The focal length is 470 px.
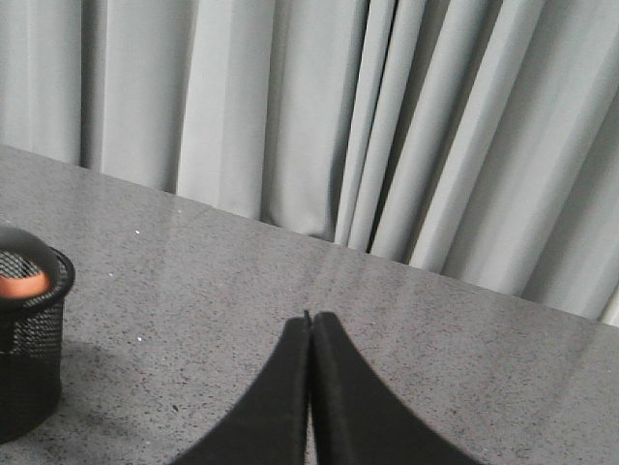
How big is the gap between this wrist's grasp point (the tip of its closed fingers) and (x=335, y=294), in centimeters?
44.8

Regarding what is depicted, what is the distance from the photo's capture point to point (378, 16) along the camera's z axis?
23.03 inches

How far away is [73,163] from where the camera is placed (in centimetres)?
73.1

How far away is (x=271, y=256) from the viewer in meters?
0.609

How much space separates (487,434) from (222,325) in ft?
0.831

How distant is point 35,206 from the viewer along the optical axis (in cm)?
57.2

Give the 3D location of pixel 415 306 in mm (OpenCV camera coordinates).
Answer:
(125, 103, 580)

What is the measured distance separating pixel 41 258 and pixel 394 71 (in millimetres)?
495

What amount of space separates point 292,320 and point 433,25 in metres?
0.592

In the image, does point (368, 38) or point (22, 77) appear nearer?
point (368, 38)

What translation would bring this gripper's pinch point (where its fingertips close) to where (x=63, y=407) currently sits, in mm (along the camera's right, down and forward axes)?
(-171, 94, 209)

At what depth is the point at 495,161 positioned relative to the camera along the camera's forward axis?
66.5cm

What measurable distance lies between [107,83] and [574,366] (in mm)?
693

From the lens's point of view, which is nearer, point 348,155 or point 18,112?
point 348,155

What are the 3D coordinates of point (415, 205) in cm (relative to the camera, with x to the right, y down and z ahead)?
(14.7, -2.3, 68.0)

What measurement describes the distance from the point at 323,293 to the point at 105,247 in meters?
0.250

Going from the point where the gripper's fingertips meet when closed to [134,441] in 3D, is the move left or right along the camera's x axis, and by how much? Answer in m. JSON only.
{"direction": "left", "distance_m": 0.119}

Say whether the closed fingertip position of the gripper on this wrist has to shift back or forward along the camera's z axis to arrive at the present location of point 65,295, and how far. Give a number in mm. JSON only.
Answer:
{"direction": "forward", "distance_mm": 171}

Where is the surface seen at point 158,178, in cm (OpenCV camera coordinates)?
(-23.6, -6.6, 72.3)

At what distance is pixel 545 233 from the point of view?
66.4 cm

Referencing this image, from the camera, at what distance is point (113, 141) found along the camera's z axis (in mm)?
699

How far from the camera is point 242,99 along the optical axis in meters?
0.641

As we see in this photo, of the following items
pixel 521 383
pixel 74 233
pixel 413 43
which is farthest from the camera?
pixel 413 43

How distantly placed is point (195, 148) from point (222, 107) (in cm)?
8.1

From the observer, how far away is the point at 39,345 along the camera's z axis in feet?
0.943

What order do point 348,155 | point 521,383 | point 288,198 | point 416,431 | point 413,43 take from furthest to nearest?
1. point 288,198
2. point 348,155
3. point 413,43
4. point 521,383
5. point 416,431

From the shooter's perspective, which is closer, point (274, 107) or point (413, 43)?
point (413, 43)
